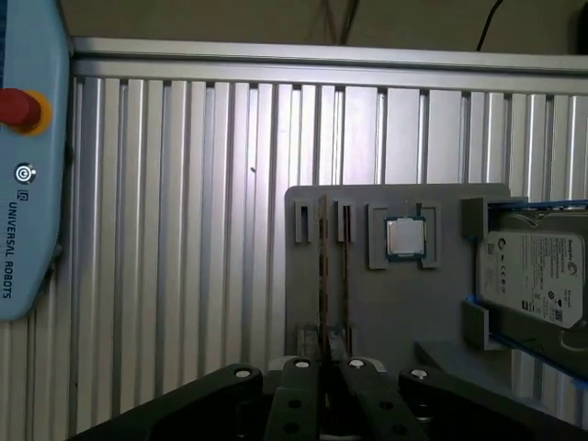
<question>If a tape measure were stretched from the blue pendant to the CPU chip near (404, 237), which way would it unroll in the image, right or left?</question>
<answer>right</answer>
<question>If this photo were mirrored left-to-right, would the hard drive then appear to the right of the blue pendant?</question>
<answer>no</answer>
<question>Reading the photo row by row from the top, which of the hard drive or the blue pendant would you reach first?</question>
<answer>the blue pendant</answer>
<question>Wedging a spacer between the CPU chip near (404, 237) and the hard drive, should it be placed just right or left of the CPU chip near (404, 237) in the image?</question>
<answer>right</answer>
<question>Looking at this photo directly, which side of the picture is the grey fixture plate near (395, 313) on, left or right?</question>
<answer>right</answer>
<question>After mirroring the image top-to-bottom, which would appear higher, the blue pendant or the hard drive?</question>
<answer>the hard drive</answer>
